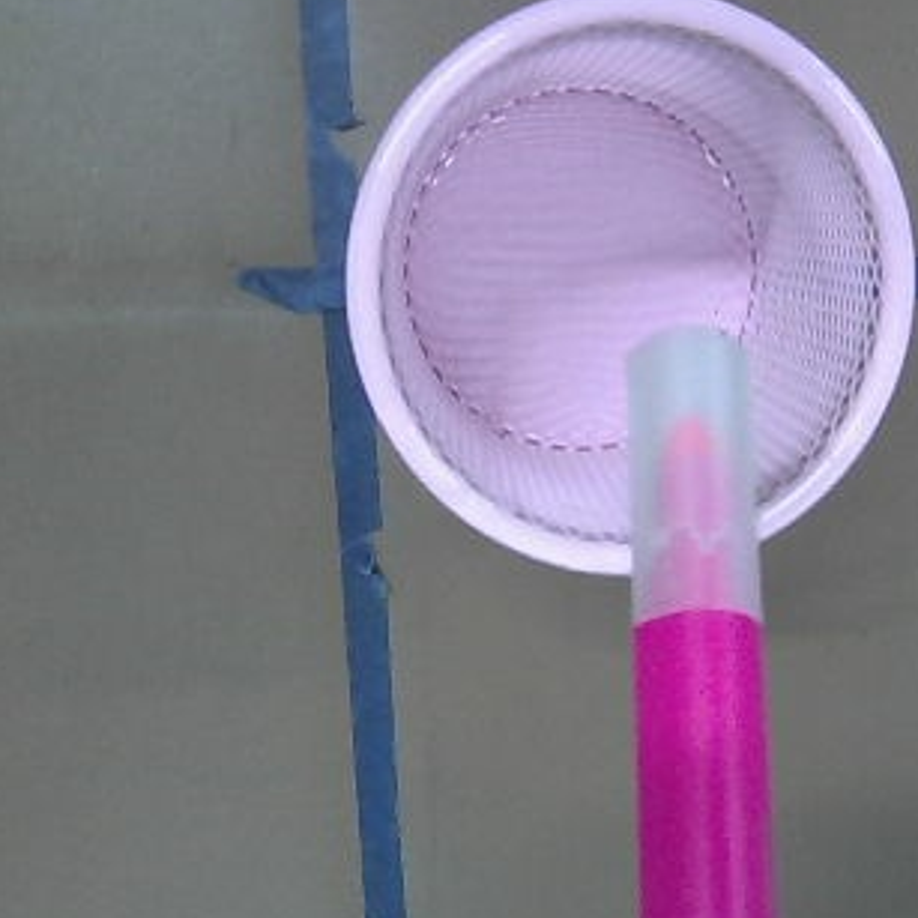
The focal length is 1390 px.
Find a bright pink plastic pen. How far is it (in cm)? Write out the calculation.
Location: (704, 811)
Opposite edges: (638, 814), (769, 807)
Apparent size = √((769 − 638)² + (814 − 807)²) = 131 px
Physical size ≈ 1.5 cm
Distance from the camera = focal length × physical size ÷ apparent size = 1390 × 1.5 ÷ 131 = 15.9 cm
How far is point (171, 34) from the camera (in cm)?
29.1
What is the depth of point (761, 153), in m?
0.262
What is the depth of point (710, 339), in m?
0.172
